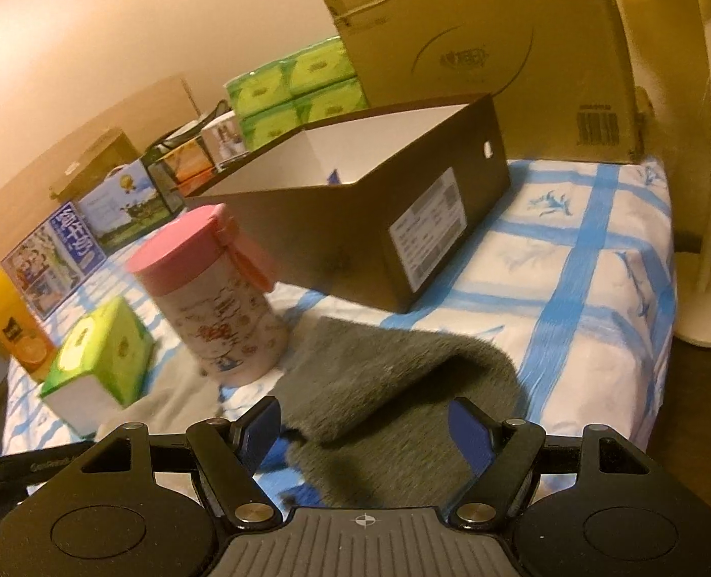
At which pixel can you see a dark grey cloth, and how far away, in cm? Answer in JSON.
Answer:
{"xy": [391, 383], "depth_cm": 18.9}

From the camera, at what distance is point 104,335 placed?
0.338 metres

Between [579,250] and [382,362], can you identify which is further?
[579,250]

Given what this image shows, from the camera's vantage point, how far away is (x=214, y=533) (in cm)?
4.9

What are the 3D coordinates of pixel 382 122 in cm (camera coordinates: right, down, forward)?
(3.6, -23.3, 49.4)

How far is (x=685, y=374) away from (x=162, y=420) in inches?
37.66

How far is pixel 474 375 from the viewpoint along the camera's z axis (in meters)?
0.198

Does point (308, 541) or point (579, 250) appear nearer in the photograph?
point (308, 541)

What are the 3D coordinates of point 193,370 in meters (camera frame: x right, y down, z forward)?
(-0.154, 0.076, 0.331)

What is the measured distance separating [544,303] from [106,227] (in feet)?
3.728

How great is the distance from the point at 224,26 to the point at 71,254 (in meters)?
1.167

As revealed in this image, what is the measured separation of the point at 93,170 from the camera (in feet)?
4.329

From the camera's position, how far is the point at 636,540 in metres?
0.038

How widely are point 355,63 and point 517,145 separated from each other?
11.23 inches

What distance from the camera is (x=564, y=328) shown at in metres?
0.234

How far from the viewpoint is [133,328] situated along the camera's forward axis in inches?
15.61

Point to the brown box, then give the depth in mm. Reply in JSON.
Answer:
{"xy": [366, 201], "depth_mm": 258}

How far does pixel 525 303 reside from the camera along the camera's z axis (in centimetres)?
27.0

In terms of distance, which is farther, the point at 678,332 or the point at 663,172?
the point at 678,332
